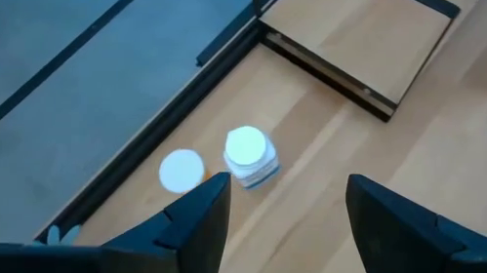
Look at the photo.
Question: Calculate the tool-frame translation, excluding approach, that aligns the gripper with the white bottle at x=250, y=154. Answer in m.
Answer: The gripper should go 0.021m to the left and 0.062m down.

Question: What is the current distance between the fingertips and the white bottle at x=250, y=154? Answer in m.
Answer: It measures 0.184m.

